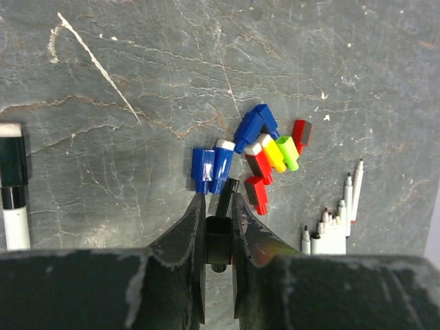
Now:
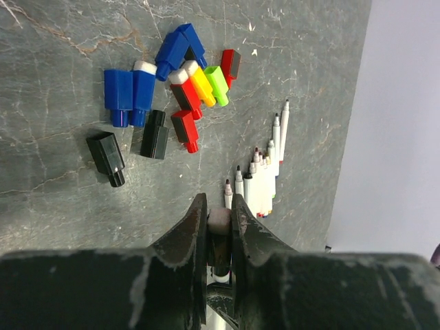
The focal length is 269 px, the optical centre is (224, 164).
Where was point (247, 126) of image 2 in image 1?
[317, 187]
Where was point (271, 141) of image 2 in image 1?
[342, 201]
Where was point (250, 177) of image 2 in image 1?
[318, 236]
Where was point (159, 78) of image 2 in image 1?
[236, 152]
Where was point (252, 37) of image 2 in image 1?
[325, 104]
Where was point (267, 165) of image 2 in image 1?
[337, 225]
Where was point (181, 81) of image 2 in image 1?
[255, 153]
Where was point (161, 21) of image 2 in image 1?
[242, 104]
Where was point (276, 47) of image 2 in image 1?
[350, 110]
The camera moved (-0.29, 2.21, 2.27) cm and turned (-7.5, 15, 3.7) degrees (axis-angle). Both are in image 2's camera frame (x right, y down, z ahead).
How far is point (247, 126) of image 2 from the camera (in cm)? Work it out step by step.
In image 1: (317, 187)
Lens distortion: small
With the camera's turn undone = (317, 187) rotated by (7.5, -15, -3.7) degrees = (243, 148)
Parallax in y = 148 − 126 = 22 px
Pixels from centre = 148 − 164 = -16 px
Depth = (focal length × move down − pixels from centre × move ahead) ÷ parallax = (269 × 2.21 − (-16) × 2.27) ÷ 22 = (594.49 − (-36.32)) ÷ 22 = 630.81 ÷ 22 = 28.7 cm
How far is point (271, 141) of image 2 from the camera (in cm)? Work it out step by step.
In image 1: (342, 201)
Lens distortion: small
With the camera's turn undone = (342, 201) rotated by (7.5, -15, -3.7) degrees = (265, 159)
Parallax in y = 159 − 141 = 18 px
Pixels from centre = 159 − 164 = -5 px
Depth = (focal length × move down − pixels from centre × move ahead) ÷ parallax = (269 × 2.21 − (-5) × 2.27) ÷ 18 = (594.49 − (-11.35)) ÷ 18 = 605.84 ÷ 18 = 33.7 cm
